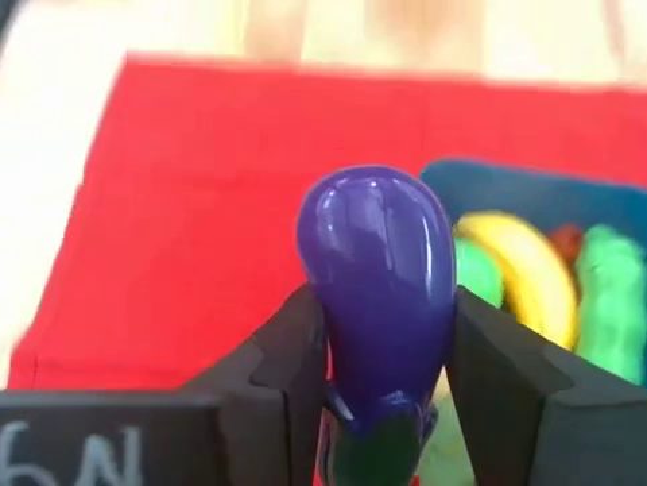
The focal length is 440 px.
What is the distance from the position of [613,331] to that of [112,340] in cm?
26.2

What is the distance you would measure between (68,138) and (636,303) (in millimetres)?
356

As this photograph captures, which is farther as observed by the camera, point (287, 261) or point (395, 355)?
point (287, 261)

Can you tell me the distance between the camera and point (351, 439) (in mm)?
101

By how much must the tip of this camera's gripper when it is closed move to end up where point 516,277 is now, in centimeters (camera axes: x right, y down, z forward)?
(8.5, 0.0, 11.2)

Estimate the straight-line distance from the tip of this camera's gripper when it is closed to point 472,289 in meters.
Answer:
0.114

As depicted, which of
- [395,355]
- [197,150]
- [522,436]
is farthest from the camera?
[197,150]

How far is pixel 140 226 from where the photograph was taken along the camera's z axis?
278 millimetres

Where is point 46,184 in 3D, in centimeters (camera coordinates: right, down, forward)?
(-18.2, -3.9, 29.2)

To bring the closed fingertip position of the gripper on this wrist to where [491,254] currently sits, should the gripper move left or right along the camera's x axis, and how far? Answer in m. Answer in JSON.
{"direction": "right", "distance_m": 0.072}

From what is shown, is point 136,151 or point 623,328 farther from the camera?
point 136,151

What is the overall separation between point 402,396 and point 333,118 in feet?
0.779

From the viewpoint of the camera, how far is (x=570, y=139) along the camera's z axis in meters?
0.285

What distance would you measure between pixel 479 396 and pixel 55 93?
0.355 meters

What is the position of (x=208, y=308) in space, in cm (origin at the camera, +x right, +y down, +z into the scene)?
(-6.7, 3.8, 25.7)

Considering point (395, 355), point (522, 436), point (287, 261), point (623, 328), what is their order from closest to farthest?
point (522, 436) → point (395, 355) → point (623, 328) → point (287, 261)

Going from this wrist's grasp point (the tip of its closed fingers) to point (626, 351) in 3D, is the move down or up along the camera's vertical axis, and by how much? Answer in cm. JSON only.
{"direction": "down", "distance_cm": 3.2}

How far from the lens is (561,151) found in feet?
0.925

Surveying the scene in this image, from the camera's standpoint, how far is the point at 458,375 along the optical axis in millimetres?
88

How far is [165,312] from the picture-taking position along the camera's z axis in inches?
10.13

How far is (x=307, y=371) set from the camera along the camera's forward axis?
0.077 meters

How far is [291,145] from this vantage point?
29.4 cm

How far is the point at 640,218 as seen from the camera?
0.207m

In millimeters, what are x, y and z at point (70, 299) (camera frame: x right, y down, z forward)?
(-149, 33, 263)

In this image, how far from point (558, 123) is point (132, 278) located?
0.296 m

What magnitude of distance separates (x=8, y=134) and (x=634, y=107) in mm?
438

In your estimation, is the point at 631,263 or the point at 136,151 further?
the point at 136,151
